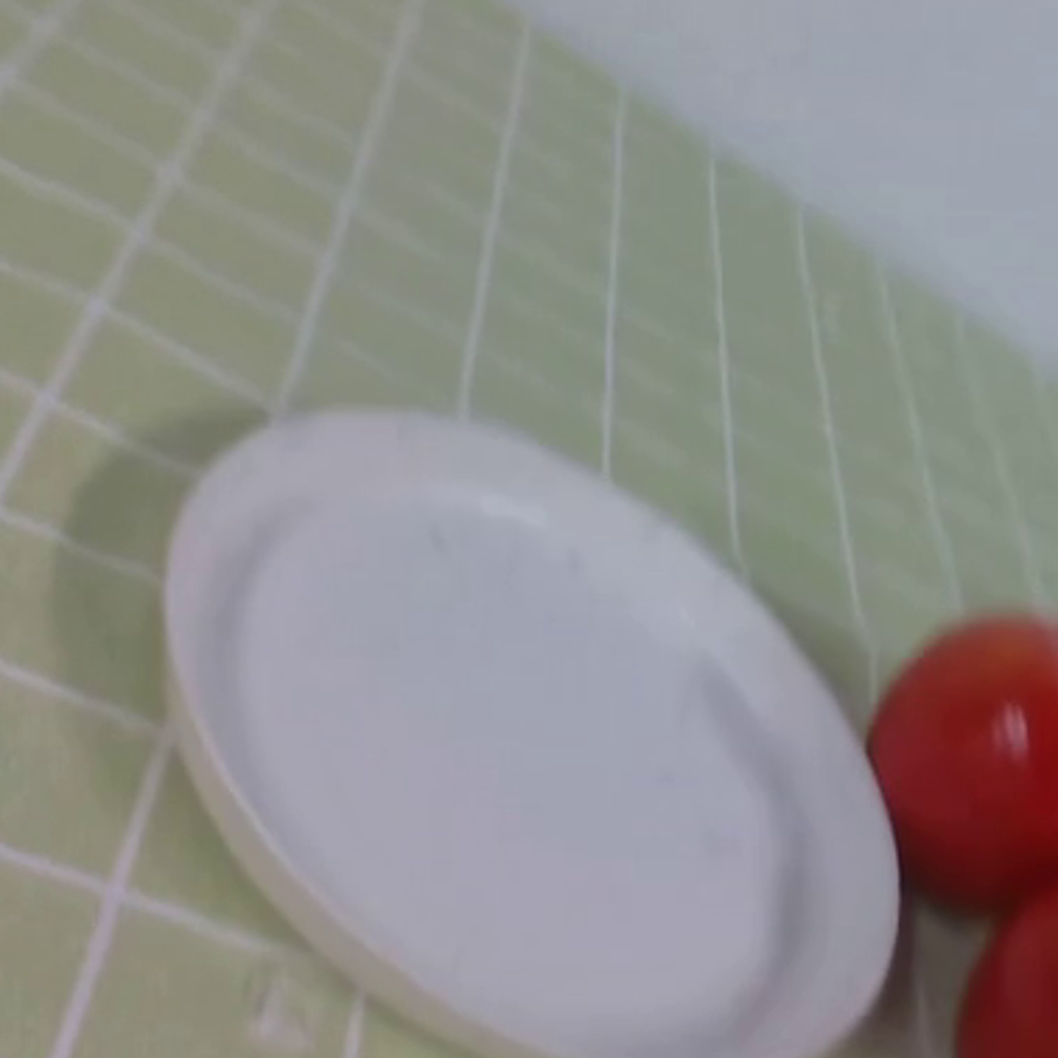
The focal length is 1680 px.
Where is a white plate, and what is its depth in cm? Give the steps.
Pixel: (530, 743)
Edge pixels: (206, 473), (839, 1045)
Size in the image = √((839 − 206)² + (1045 − 473)²) = 853 px
Actual size ≈ 17.8 cm
Distance = focal length × actual size ÷ size in the image = 1680 × 17.8 ÷ 853 = 35.1 cm
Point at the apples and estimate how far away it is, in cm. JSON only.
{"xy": [1023, 759], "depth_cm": 40.0}
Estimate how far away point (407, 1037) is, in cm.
30.8
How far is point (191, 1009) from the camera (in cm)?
28.6
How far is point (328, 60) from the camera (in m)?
0.574
